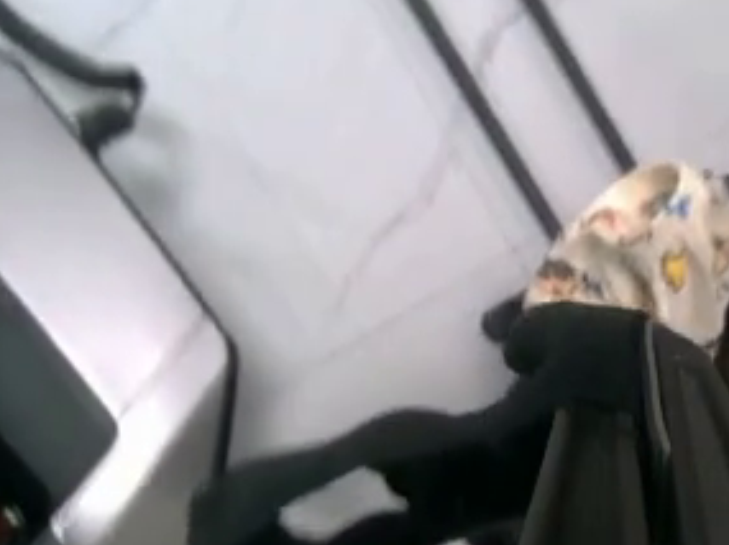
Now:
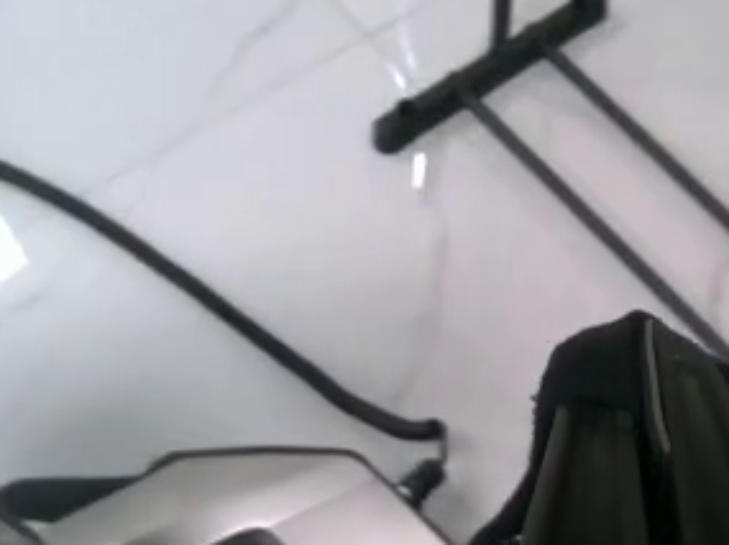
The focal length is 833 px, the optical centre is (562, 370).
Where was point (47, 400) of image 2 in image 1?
out of view
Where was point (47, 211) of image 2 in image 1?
out of view
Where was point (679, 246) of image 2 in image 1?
out of view
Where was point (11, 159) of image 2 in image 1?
out of view
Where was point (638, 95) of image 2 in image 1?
out of view
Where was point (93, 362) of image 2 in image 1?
out of view
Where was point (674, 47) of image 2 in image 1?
out of view
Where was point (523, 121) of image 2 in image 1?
out of view
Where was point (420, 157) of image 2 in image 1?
out of view
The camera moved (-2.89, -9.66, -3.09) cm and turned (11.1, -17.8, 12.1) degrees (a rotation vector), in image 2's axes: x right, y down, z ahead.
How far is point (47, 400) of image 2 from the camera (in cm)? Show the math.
Same point in image 1: out of view, so can't triangulate
Depth ≈ 91.8 cm
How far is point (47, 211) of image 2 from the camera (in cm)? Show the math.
Same point in image 1: out of view, so can't triangulate
Depth ≈ 99.2 cm
